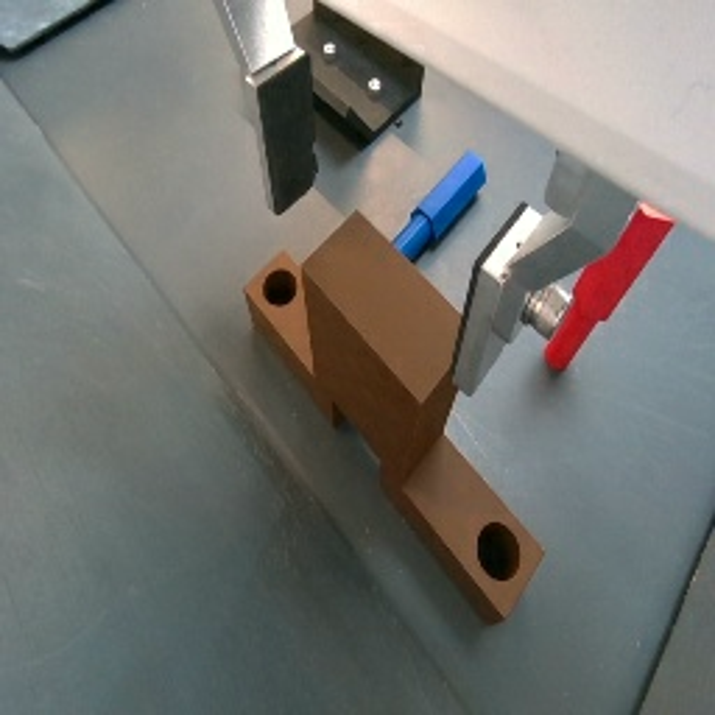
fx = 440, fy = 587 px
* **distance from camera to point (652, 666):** 20 centimeters
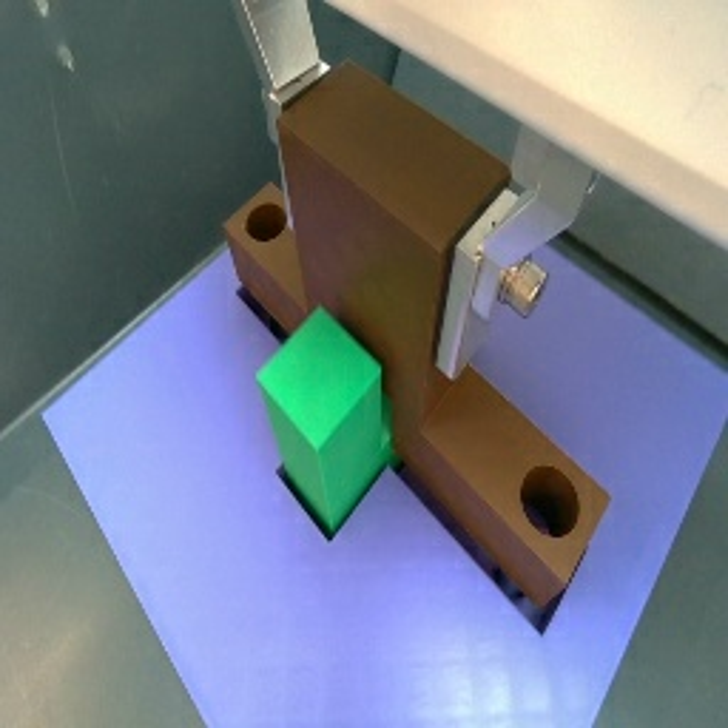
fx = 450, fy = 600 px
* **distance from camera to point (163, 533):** 18 centimeters
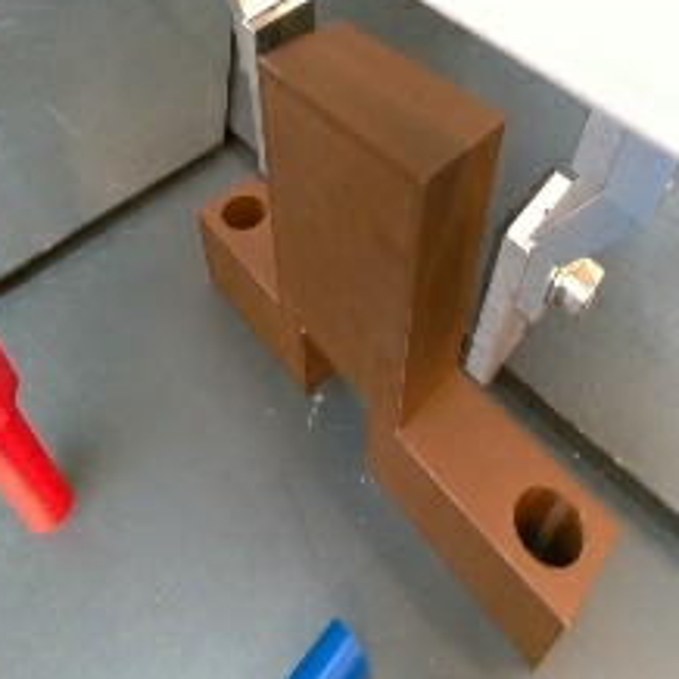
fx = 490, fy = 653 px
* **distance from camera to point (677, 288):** 17 centimeters
